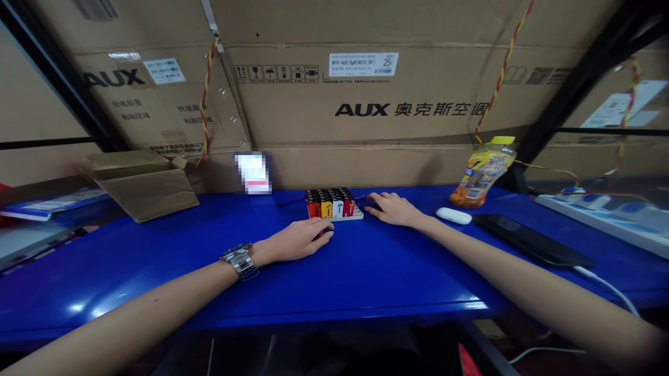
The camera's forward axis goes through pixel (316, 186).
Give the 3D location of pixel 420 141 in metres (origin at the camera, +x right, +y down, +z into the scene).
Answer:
(0.295, -0.168, 0.457)

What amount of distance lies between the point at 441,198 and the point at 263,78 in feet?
1.993

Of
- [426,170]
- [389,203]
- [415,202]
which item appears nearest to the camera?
[389,203]

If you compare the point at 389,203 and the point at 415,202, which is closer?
the point at 389,203

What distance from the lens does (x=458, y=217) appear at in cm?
34.6

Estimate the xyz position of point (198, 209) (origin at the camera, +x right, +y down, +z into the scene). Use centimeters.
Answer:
(-32.5, 8.3, 44.3)

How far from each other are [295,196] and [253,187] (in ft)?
0.466

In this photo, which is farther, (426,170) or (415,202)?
(426,170)

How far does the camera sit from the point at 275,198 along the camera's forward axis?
0.513m

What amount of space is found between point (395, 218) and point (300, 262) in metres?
0.204

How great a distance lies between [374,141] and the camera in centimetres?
45.5

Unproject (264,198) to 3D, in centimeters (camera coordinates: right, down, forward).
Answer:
(-16.5, 5.0, 51.4)

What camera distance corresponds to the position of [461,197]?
0.405 m

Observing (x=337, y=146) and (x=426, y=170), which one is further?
(x=426, y=170)

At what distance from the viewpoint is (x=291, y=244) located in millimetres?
249

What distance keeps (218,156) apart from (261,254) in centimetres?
37.9

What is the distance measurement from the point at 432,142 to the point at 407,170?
0.395 ft

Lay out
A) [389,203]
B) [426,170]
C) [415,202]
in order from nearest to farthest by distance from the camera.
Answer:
[389,203]
[415,202]
[426,170]

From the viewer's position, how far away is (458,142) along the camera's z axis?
46.7 cm

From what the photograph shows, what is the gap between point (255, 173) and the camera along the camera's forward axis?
1.552 feet

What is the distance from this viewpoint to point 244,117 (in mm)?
409

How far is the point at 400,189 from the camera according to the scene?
0.531m

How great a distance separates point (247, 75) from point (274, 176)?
0.323m
